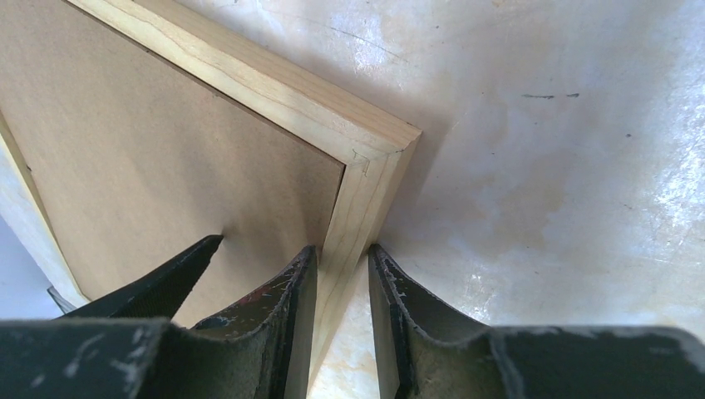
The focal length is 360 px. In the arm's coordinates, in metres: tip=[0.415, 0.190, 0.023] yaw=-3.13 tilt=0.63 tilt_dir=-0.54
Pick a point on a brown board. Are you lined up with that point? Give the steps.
Brown board: pixel (165, 168)
Where the gripper would land, going straight down: (343, 251)
Error right in the image ≈ -0.115 m
Error up in the image ≈ 0.007 m
Image right, in the arm's axes = (cos(yaw), sin(yaw)) = (cos(-3.13), sin(-3.13)) = (-1.000, -0.012)
Image up, in the arm's axes = (-sin(yaw), cos(yaw)) = (0.012, -1.000)
Move = error right * image right + error up * image up = -0.115 * (-1.000, -0.012) + 0.007 * (0.012, -1.000) = (0.115, -0.006) m
Target = tip + move = (0.415, 0.190) + (0.115, -0.006) = (0.530, 0.184) m
Length of the move = sqrt(0.115^2 + (-0.006)^2) = 0.115 m
Lined up (within 0.02 m)? 0.115 >= 0.02, so no
